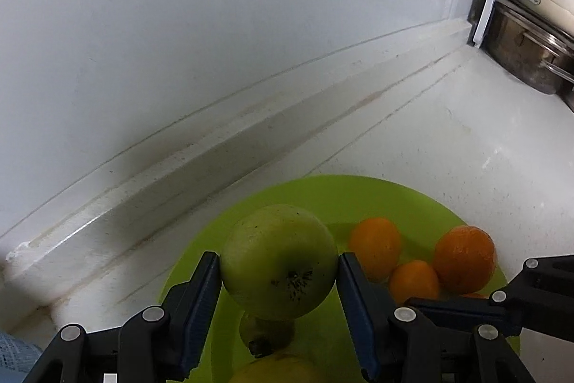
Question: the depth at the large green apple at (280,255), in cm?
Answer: 10.2 centimetres or so.

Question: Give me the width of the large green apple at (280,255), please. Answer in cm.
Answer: About 4.4 centimetres across.

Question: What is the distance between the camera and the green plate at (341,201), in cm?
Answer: I'd estimate 19.0 centimetres.

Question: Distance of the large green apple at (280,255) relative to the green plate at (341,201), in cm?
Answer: Just about 9.9 centimetres.

